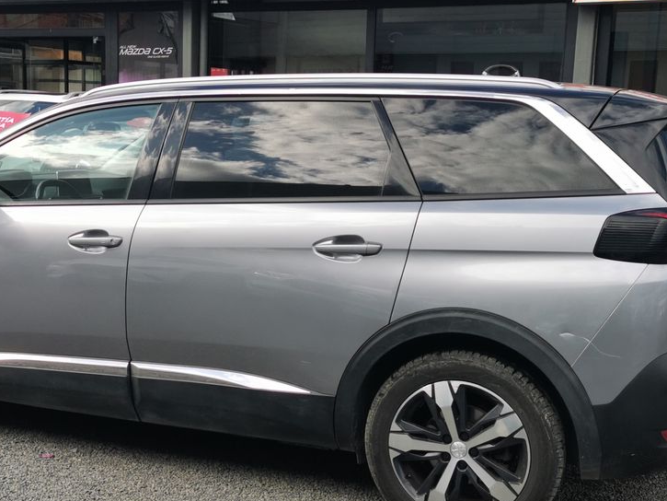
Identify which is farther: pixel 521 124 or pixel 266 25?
pixel 266 25

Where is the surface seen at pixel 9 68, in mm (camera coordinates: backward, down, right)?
(-17204, -3151, -5608)

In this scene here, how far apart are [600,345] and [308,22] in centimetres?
1189

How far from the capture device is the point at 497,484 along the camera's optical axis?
145 inches

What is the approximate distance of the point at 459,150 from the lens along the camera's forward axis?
12.7 feet

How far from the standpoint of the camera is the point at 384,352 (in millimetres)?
3791

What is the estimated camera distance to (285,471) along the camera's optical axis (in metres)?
4.53

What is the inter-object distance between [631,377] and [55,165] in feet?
8.52

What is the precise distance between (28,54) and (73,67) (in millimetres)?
1049

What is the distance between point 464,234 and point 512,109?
0.52m

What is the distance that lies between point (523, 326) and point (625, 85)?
33.6 ft

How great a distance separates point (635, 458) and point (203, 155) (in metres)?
2.06

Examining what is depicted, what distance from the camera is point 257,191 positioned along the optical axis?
4.08 metres

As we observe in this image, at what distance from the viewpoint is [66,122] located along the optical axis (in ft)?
14.7

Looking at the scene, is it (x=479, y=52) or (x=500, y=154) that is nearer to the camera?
(x=500, y=154)

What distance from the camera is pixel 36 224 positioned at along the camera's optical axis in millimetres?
4349

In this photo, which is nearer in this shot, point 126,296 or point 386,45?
point 126,296

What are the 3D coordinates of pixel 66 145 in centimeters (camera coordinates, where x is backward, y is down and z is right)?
(-446, -47, -120)

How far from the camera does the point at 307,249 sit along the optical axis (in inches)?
153

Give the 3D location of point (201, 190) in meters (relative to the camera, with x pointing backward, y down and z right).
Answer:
(-4.17, -0.25, -0.55)

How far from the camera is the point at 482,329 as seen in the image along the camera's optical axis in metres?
3.66
